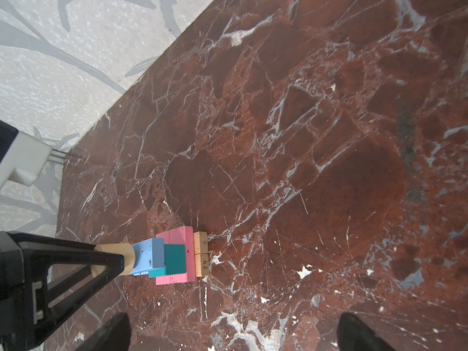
Question: how far left-right is the light blue block seen at (x=148, y=249) relative to the hand
(in centimetres) Just the number. Count right as positive.
Answer: -8.1

Question: In the direction the gripper is pointing, how far off is the light blue block seen at (x=148, y=249) in centimetres? Just the number.
Answer: 11.7

